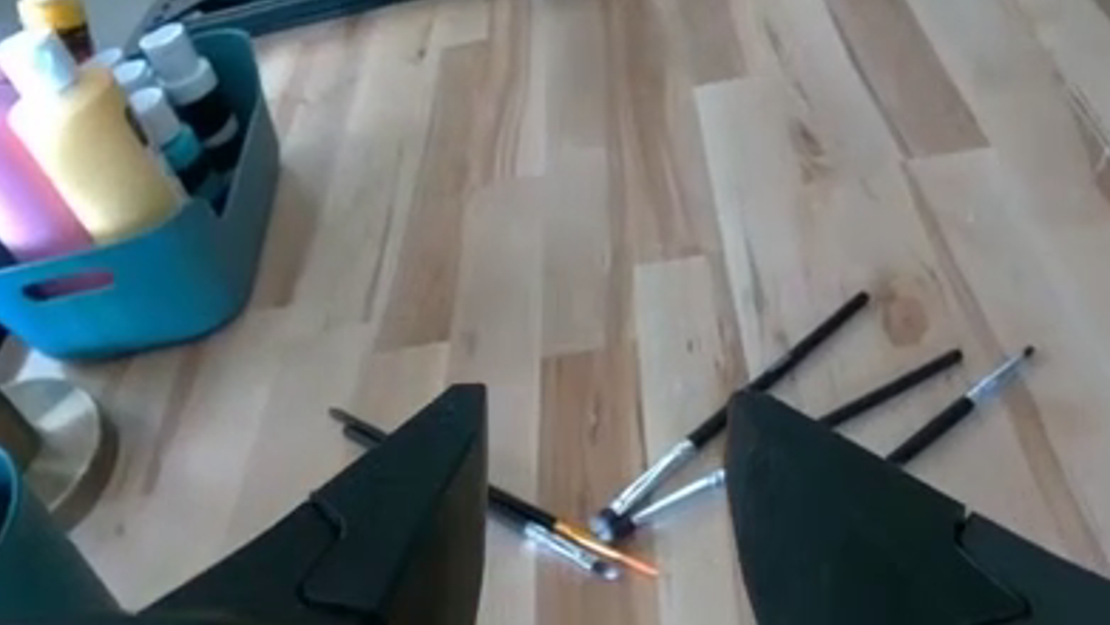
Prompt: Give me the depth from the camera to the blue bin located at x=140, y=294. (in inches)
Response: 18 in.

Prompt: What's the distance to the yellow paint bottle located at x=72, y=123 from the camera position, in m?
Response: 0.40 m.

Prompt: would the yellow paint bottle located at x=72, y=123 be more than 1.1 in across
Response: Yes.

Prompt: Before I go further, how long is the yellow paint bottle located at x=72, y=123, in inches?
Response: 4 in.

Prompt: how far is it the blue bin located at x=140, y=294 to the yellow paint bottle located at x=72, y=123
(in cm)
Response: 9 cm.

